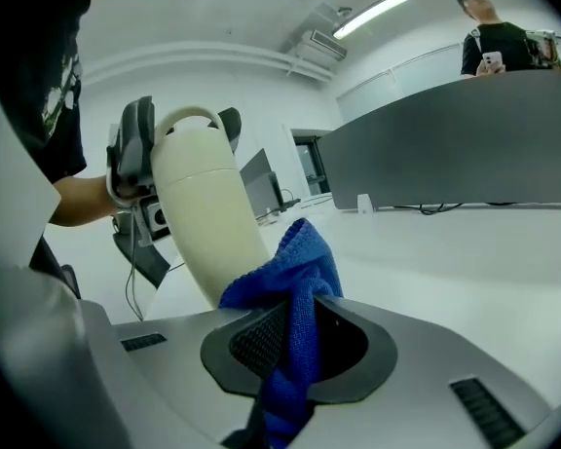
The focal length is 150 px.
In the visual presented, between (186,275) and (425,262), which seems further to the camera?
(186,275)

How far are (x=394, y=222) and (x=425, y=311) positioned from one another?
0.23 metres

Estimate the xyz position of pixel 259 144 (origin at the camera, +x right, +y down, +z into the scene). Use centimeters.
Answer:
(-29.2, -104.3, 179.5)

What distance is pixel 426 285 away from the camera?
0.10m

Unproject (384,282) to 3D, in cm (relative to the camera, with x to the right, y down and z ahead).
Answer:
(11.7, 6.8, 13.7)

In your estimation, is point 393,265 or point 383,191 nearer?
point 393,265

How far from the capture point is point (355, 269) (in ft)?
0.60

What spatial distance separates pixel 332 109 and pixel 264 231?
10.016ft

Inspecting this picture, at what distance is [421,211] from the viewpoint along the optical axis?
0.24m

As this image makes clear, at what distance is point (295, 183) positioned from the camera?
2.10 metres

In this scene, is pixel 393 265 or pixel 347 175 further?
pixel 347 175

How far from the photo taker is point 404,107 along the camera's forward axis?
0.620ft

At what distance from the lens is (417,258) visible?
0.465 ft

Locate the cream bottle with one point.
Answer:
[200, 209]

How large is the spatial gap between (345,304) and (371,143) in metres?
0.37

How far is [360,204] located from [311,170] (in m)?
2.55

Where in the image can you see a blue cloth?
(299, 259)

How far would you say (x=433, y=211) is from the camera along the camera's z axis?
0.21 m

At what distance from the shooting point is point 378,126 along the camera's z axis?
0.26 m
